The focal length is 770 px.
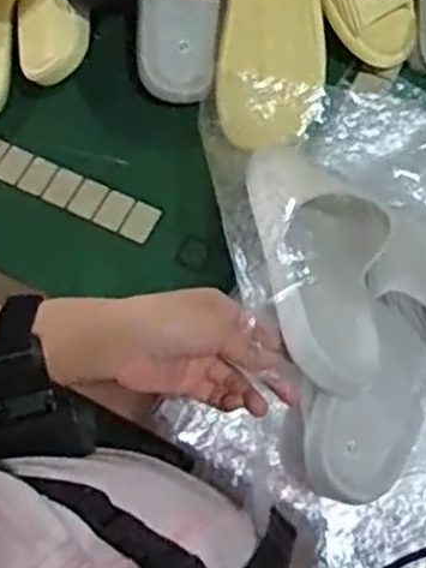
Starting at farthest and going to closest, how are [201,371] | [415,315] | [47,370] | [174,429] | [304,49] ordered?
[304,49], [174,429], [415,315], [201,371], [47,370]

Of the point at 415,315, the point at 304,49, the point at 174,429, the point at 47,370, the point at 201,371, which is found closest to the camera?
the point at 47,370

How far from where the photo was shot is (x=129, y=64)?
0.796 meters

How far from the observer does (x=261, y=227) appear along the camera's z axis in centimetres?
56.8

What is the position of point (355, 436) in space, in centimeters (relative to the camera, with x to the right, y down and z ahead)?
(11.4, 12.1, 61.5)

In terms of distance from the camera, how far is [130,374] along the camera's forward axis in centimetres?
48.5

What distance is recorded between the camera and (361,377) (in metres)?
0.539

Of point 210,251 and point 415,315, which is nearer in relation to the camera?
point 415,315

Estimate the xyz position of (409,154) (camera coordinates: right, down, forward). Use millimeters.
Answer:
(190, -125, 726)

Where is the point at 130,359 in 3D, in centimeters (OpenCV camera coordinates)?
(-4.9, 4.5, 47.6)

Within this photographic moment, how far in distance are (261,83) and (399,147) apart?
147 mm

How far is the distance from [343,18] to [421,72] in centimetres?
9.5

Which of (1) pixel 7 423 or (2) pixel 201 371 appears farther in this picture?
(2) pixel 201 371

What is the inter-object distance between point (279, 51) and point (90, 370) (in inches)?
16.41

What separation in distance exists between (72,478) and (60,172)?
411 millimetres

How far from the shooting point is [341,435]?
0.617 metres

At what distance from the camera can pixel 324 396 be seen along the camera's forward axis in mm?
617

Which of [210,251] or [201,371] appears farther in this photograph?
[210,251]

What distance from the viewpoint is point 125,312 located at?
1.545ft

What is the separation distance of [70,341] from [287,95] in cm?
36.9

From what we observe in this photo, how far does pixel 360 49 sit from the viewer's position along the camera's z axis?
753 millimetres

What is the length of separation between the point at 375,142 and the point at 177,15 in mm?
239

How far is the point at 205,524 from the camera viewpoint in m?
0.448
